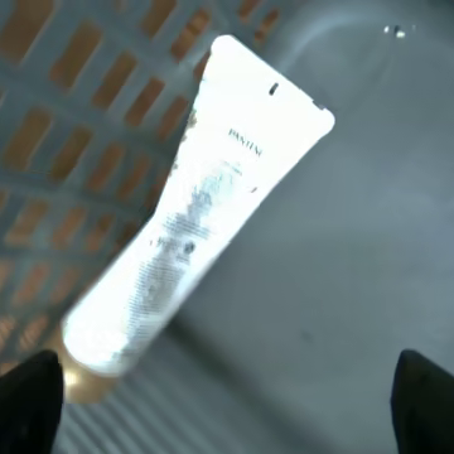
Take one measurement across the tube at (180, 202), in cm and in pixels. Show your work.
True size: about 18.4 cm
Edges: (68, 348), (280, 74)
Size in the image = sqrt((280 - 68)^2 + (348 - 74)^2) = 346 px
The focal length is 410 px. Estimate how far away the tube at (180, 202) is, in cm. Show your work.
Depth = focal length * true size / size in the image = 410 * 18.4 / 346 = 21.8 cm
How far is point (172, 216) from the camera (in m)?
0.20
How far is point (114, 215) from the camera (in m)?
0.23
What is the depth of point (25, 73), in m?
0.14
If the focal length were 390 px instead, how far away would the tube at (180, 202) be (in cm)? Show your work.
Depth = focal length * true size / size in the image = 390 * 18.4 / 346 = 20.7 cm
